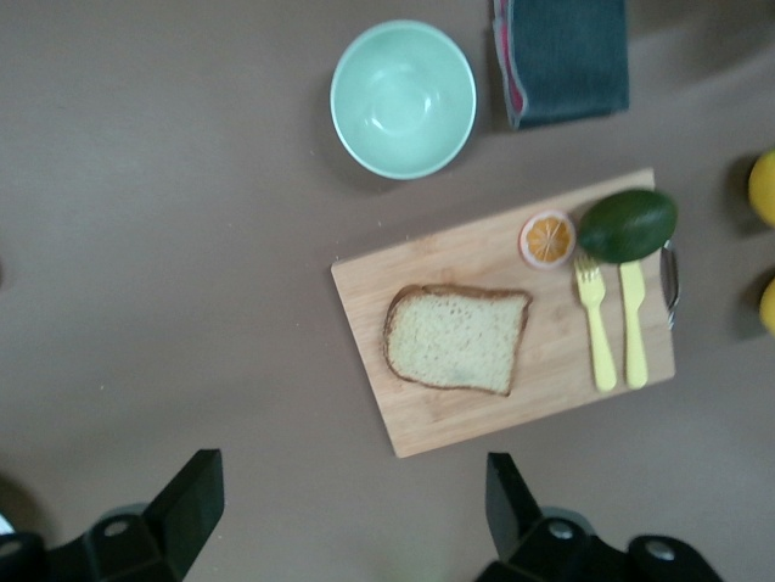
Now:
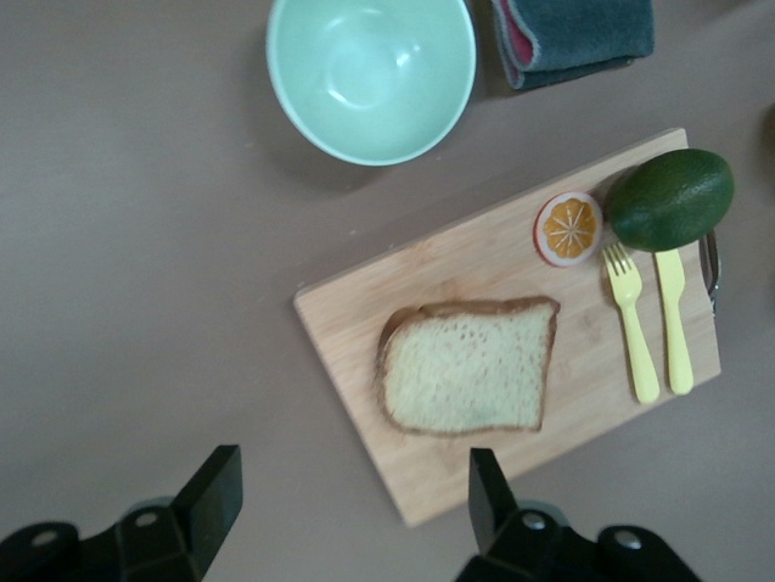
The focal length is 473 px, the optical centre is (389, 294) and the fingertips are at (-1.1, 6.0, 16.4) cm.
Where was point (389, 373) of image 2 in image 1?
[393, 331]
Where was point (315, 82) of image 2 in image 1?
[362, 113]
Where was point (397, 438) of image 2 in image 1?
[395, 385]
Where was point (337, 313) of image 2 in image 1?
[360, 282]
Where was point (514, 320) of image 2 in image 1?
[493, 305]
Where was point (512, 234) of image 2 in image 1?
[501, 238]
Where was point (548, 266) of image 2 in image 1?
[528, 266]
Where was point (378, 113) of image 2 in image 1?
[406, 139]
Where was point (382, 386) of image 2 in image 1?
[387, 341]
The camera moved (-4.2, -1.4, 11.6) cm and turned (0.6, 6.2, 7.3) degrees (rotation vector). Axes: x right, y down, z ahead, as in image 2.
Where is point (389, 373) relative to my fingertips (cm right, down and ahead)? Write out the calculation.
Same point in image 1: (393, 331)
Lens distortion: small
Corrected for the turn = (393, 331) rotated by (-0.6, -6.2, -7.3) degrees = (347, 339)
Disparity in x = 347 - 389 = -42 px
Pixels from centre = 347 - 389 = -42 px
Depth = (focal length * move right - pixels from centre * move ahead) / disparity = (473 * (-4.2) - (-42) * 11.6) / (-42) = (-1986.6 - (-487.2)) / (-42) = -1499.4 / (-42) = 35.7 cm
Right of the camera = (x - centre x) * depth / focal length = (389 - 389) * 35.7 / 473 = 0.0 cm
Down from the camera = (y - centre y) * depth / focal length = (373 - 294) * 35.7 / 473 = 6.0 cm
From the fingertips = (right, down, depth) - fingertips = (0.0, 6.0, 35.7) - (-1.1, 6.0, 16.4) = (1.1, 0.0, 19.3) cm
Between the fingers? no
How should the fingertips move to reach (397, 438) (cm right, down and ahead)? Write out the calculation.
Same point in image 1: (395, 385)
Lens distortion: small
Corrected for the turn = (395, 385) rotated by (-0.6, -6.2, -7.3) degrees = (356, 392)
Disparity in y = 392 - 438 = -46 px
Pixels from centre = 392 - 294 = 98 px
Depth = (focal length * move down - pixels from centre * move ahead) / disparity = (473 * (-1.4) - 98 * 11.6) / (-46) = (-662.2 - 1136.8) / (-46) = -1799 / (-46) = 39.1 cm
Right of the camera = (x - centre x) * depth / focal length = (397 - 389) * 39.1 / 473 = 0.7 cm
Down from the camera = (y - centre y) * depth / focal length = (438 - 294) * 39.1 / 473 = 11.9 cm
From the fingertips = (right, down, depth) - fingertips = (0.7, 11.9, 39.1) - (-1.1, 6.0, 16.4) = (1.8, 5.9, 22.7) cm
Between the fingers? no
